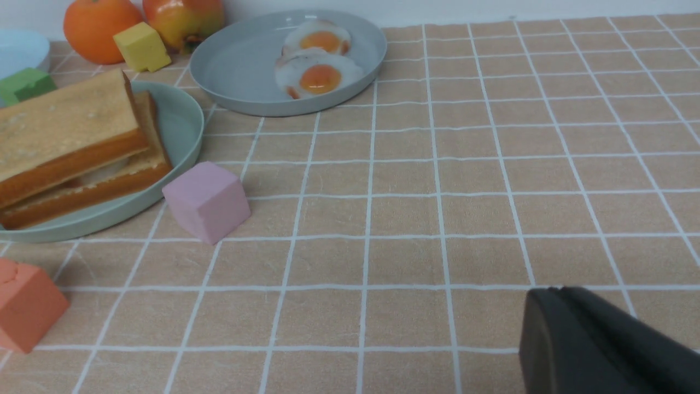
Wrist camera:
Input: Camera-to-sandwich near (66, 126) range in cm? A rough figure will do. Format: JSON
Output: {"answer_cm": 35}
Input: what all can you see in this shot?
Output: A sandwich on a plate, two fried eggs on another plate, some fruit, several coloured blocks and part of a dark gripper, all on a tiled surface.
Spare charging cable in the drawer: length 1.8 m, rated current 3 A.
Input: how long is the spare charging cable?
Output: The spare charging cable is 1.8 m long.
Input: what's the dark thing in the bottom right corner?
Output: probably part of the gripper
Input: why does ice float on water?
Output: Ice floats because it is less dense than liquid water.
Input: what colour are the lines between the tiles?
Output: white or light grey
